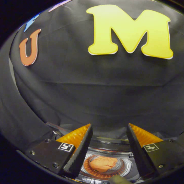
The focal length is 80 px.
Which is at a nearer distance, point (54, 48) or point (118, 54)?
point (118, 54)

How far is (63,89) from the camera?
53.7cm

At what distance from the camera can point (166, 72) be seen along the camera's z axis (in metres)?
0.273

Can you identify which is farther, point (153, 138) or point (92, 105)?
point (92, 105)

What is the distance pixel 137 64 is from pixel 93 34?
0.800 feet

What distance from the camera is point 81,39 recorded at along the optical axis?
0.290 m

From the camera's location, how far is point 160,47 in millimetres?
198

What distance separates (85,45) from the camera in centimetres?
30.7

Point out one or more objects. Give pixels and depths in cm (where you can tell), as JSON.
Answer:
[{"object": "clothes", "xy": [104, 164]}, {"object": "washing machine", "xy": [109, 150]}, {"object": "black cloth wall", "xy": [109, 97], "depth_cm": 47.6}]

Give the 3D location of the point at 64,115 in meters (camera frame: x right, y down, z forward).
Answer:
(-0.304, 0.276, 0.809)

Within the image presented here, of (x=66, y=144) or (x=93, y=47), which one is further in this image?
(x=93, y=47)

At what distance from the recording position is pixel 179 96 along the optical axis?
32.8 centimetres

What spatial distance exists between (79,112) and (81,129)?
1.882 ft

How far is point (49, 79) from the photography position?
0.508 m

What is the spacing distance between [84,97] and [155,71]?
1.475 ft

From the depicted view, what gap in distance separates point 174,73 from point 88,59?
0.455 meters

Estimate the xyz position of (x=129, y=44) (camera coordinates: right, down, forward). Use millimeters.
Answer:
(134, -219, 248)

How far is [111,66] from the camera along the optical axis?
0.349 m
